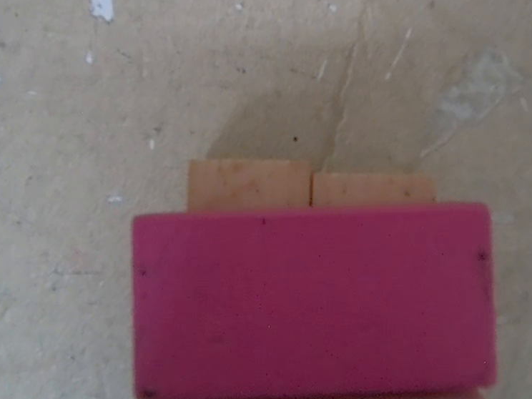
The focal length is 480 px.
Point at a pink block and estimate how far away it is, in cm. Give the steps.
Position in the image: (309, 302)
Edges: (134, 310), (492, 296)
Size in the image = √((492 - 134)² + (310 - 296)²) = 358 px
True size ≈ 5.9 cm
Distance from the camera = focal length · true size / size in the image = 480 · 5.9 / 358 = 7.9 cm
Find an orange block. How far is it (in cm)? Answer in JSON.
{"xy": [228, 182], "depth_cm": 9.5}
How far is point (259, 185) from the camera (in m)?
0.10
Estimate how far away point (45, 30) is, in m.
0.11
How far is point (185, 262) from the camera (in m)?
0.08
